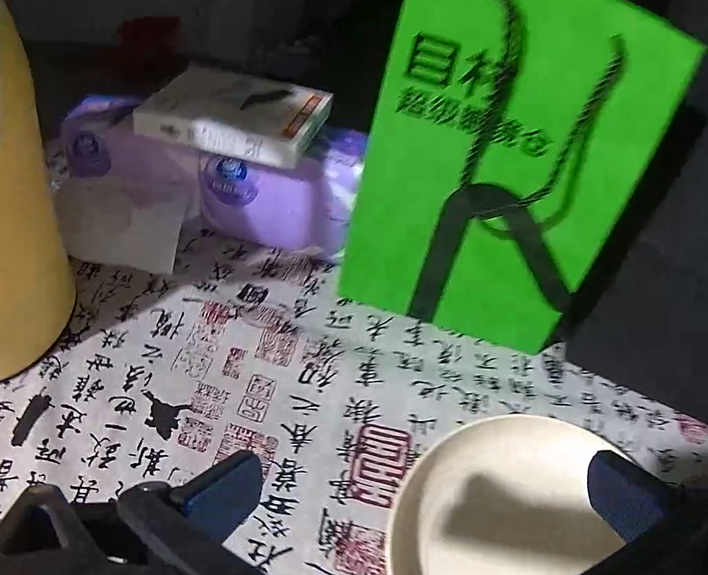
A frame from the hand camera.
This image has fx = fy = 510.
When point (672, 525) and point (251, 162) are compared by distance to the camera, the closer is point (672, 525).
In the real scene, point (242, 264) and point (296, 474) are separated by 192 mm, point to point.
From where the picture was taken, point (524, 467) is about 320 mm away.
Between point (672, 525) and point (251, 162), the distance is 364 mm.
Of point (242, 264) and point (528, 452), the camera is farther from point (242, 264).
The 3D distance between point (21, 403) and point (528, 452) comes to 357 mm.
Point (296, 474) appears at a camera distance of 299 mm.
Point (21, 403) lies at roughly 295 mm from the camera.
